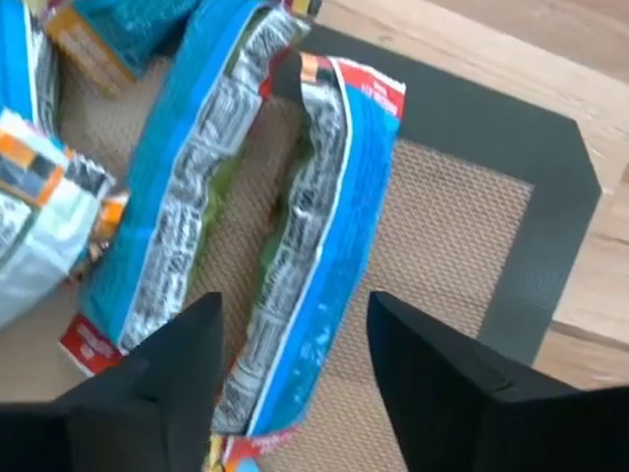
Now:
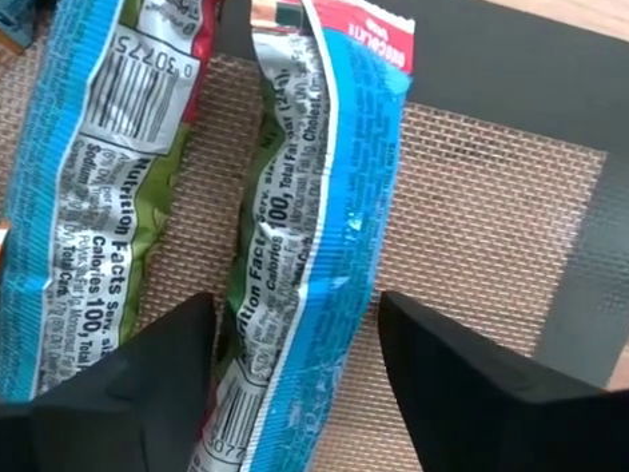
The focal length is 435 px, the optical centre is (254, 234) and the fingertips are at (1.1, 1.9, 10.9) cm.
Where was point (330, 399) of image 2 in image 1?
[332, 341]
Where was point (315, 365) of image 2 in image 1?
[323, 310]
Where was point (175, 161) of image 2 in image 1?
[236, 163]
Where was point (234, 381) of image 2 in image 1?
[260, 319]
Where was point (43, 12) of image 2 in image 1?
[153, 58]
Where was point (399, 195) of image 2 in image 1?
[387, 203]
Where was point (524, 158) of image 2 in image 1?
[476, 184]
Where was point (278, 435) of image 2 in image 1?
[292, 361]
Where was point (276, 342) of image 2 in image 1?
[297, 289]
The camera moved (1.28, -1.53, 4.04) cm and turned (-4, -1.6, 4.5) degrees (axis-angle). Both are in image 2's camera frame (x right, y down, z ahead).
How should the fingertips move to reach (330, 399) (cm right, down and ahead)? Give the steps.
In image 1: (332, 341)
Lens distortion: small
Corrected for the turn = (332, 341) rotated by (4, 1.6, -4.5) degrees = (350, 303)
Shift in y = 303 - 399 = -96 px
Pixels from centre = 303 - 234 = 69 px
Depth = (focal length · move down - pixels from centre · move ahead) / shift = (435 · (-1.53) - 69 · 4.04) / (-96) = (-665.55 - 278.76) / (-96) = -944.31 / (-96) = 9.8 cm
Right of the camera = (x - centre x) · depth / focal length = (330 - 254) · 9.8 / 435 = 1.7 cm
Down from the camera = (y - centre y) · depth / focal length = (399 - 234) · 9.8 / 435 = 3.7 cm
From the fingertips = (right, down, depth) - fingertips = (1.7, 3.7, 9.8) - (1.1, 1.9, 10.9) = (0.6, 1.8, -1.1) cm
Is that point where the fingertips would close? maybe
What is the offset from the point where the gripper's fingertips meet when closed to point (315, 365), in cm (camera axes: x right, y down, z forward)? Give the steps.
In image 1: (323, 310)
Lens distortion: small
Corrected for the turn = (323, 310) rotated by (4, 1.6, -4.5) degrees = (339, 273)
Shift in y = 273 - 365 = -92 px
Pixels from centre = 273 - 234 = 39 px
Depth = (focal length · move down - pixels from centre · move ahead) / shift = (435 · (-1.53) - 39 · 4.04) / (-92) = (-665.55 - 157.56) / (-92) = -823.11 / (-92) = 8.9 cm
Right of the camera = (x - centre x) · depth / focal length = (315 - 254) · 8.9 / 435 = 1.2 cm
Down from the camera = (y - centre y) · depth / focal length = (365 - 234) · 8.9 / 435 = 2.7 cm
From the fingertips = (right, down, depth) - fingertips = (1.2, 2.7, 8.9) - (1.1, 1.9, 10.9) = (0.1, 0.8, -2.0) cm
Is that point where the fingertips would close? yes
